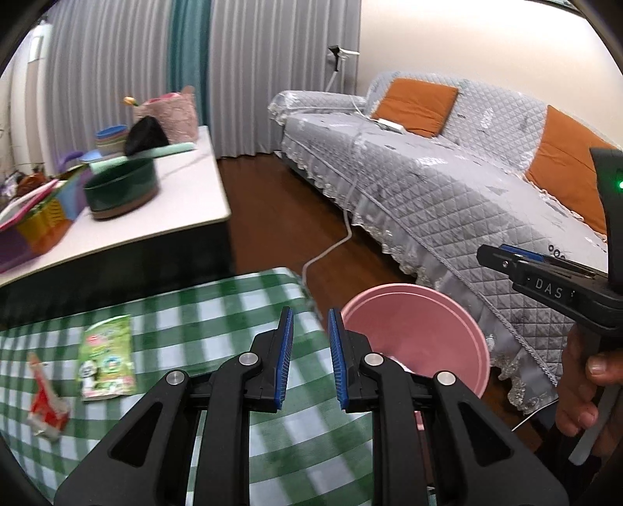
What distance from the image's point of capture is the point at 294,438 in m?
0.17

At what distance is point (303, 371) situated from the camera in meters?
0.23

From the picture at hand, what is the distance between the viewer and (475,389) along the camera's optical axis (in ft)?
0.78

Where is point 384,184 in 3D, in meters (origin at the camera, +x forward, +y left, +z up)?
(0.738, -0.238, 0.228)

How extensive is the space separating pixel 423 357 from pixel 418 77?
1.59 m

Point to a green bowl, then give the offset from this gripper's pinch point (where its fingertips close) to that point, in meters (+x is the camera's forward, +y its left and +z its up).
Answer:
[121, 191], offset (0.129, 0.278, 0.126)

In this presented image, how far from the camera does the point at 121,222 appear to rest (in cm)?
25.9

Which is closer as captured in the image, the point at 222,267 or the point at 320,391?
the point at 320,391

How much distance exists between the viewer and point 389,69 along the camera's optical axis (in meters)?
1.42

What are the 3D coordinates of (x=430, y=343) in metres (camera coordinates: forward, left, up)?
(0.398, -0.227, -0.171)

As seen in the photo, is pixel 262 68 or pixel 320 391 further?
pixel 262 68

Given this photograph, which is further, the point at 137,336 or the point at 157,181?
the point at 157,181

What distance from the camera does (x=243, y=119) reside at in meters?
1.76

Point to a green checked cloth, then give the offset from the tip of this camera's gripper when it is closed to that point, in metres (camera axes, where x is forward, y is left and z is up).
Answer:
[218, 311], offset (0.150, 0.117, -0.039)

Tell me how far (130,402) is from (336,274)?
71.9 centimetres

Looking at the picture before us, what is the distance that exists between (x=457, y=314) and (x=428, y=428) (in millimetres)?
364

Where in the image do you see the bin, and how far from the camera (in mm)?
(421, 331), 407 mm

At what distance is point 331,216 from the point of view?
1.15 metres

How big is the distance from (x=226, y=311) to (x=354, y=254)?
2.273 feet

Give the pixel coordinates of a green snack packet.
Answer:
(105,358)

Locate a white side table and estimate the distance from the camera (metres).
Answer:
(156, 210), 0.287 metres

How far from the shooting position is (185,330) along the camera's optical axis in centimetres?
25.3

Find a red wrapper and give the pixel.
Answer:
(47, 397)
